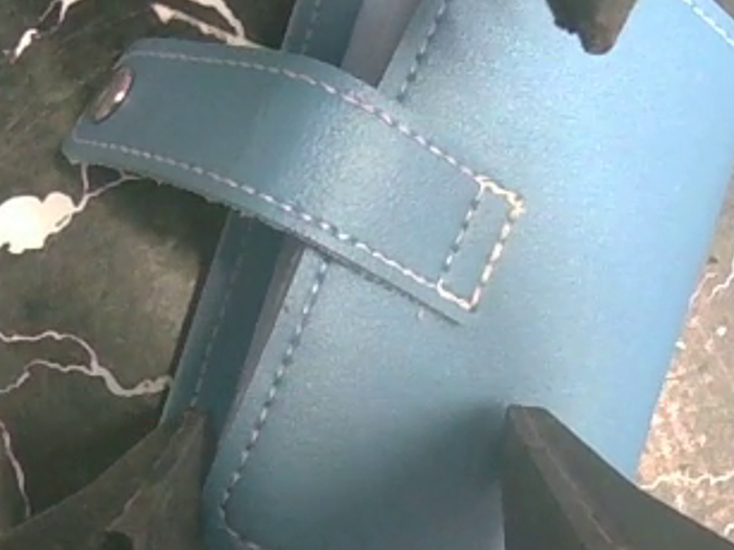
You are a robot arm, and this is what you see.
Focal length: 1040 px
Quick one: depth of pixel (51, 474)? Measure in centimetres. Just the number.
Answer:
16.1
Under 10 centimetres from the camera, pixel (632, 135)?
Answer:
No.
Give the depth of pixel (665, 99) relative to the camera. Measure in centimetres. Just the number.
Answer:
15.7
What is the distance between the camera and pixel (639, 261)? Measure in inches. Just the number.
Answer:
6.1
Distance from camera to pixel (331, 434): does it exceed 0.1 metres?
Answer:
Yes.
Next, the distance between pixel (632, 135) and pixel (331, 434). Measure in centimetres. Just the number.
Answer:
6.3
